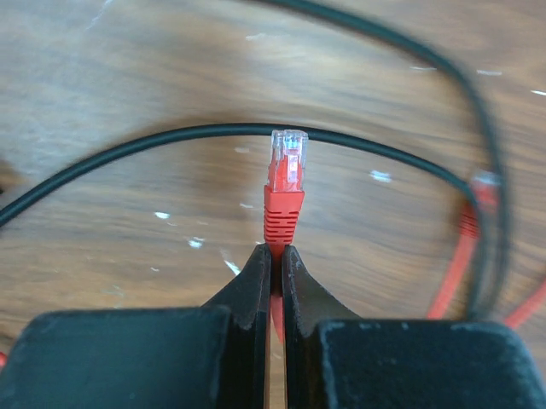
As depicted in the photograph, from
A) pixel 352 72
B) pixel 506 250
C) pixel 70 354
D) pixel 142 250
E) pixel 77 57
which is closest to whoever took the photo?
pixel 70 354

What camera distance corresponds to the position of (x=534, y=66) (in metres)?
0.189

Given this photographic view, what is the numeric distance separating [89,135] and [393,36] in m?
0.158

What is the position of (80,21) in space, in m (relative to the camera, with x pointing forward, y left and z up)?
(0.142, 0.085, 0.081)

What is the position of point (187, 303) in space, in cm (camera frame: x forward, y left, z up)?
(21.5, 5.9, -6.0)

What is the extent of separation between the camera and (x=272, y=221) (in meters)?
0.124

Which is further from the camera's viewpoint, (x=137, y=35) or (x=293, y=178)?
(x=137, y=35)

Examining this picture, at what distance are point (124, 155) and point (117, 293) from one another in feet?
0.289

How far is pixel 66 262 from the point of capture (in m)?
0.188

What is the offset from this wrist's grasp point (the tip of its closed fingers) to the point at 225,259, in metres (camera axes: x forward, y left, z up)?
(0.056, 0.032, -0.012)

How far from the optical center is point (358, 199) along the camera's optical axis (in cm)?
20.4

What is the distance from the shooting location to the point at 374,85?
0.177m

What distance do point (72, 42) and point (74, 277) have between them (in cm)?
12.5

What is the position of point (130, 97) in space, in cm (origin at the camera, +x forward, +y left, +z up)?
(15.8, 7.1, 5.3)

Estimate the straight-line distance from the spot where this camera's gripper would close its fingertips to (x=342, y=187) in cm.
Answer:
7.0

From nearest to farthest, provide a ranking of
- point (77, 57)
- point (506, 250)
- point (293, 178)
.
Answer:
point (293, 178) → point (77, 57) → point (506, 250)

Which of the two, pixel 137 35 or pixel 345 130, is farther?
pixel 345 130

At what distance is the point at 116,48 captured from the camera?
14.9 cm

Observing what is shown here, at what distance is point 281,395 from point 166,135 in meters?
0.221

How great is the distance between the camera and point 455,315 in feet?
0.877

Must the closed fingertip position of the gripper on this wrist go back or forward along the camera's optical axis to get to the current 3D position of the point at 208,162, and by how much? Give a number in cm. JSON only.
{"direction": "forward", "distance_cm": 2.9}

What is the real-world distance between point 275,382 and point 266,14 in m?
0.250

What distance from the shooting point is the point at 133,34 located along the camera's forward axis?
147 millimetres

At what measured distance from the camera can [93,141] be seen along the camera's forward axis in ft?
0.535

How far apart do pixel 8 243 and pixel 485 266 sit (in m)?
0.308

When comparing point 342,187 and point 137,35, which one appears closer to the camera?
point 137,35

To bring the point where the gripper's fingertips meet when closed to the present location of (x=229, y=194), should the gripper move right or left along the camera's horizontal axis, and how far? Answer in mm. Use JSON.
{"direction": "left", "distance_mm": 27}
